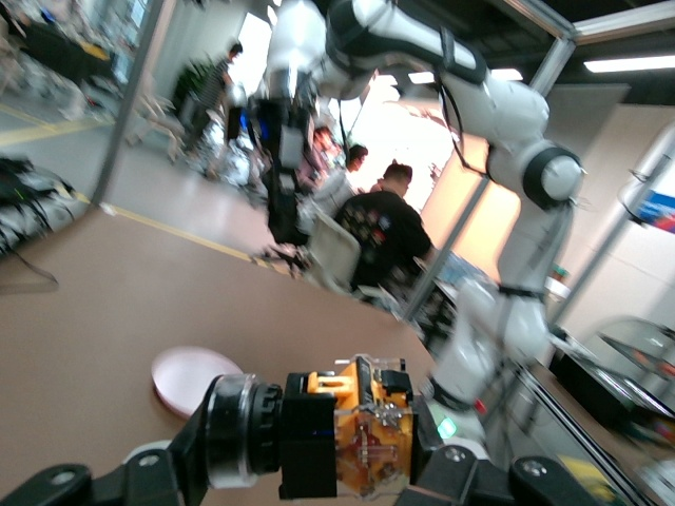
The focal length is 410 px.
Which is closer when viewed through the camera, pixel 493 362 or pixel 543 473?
pixel 543 473

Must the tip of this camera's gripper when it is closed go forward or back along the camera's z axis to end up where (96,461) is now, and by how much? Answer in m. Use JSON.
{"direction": "forward", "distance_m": 0.408}

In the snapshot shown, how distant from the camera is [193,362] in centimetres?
83.8

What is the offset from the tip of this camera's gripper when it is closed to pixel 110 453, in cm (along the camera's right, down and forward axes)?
(-32.7, 22.5, 42.8)

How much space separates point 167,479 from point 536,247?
2.681 feet

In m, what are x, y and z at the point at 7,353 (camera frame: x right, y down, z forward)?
(-0.550, 0.159, 0.670)

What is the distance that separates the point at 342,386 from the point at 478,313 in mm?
837

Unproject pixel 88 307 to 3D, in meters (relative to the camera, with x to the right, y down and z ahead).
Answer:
(-0.542, 0.106, 0.870)

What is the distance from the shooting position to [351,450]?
0.409ft

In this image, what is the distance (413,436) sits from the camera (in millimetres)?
127

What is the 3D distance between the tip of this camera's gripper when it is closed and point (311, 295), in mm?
1354

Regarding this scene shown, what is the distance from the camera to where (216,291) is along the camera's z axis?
47.18 inches

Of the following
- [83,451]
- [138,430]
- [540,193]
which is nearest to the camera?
[83,451]

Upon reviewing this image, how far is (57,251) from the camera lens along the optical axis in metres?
1.008

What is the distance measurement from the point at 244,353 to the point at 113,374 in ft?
0.992

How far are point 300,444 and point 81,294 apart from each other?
954 mm

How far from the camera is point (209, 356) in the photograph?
871mm

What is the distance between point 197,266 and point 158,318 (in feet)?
1.236

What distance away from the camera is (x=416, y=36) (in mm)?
602

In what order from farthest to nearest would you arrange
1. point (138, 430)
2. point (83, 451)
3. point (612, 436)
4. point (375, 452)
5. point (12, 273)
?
point (612, 436) > point (12, 273) > point (138, 430) > point (83, 451) > point (375, 452)

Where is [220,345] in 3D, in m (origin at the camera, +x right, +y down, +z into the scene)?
(-0.283, 0.207, 0.963)

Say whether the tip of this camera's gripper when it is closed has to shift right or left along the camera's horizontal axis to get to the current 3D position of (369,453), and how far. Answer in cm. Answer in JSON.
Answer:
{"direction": "right", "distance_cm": 1.9}

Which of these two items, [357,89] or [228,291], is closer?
[357,89]

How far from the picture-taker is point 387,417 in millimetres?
125

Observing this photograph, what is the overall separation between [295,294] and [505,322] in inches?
30.77

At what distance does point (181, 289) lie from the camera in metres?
1.118

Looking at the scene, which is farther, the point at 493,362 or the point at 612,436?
the point at 612,436
